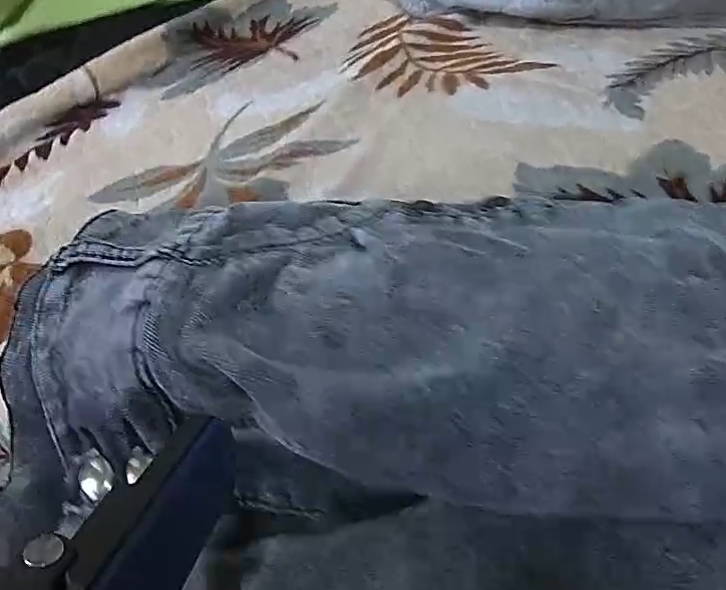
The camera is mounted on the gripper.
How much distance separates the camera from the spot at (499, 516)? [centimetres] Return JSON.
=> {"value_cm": 17}
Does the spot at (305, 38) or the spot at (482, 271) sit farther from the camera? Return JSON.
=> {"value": "spot at (305, 38)"}
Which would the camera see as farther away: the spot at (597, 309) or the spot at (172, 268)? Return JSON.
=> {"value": "spot at (172, 268)"}
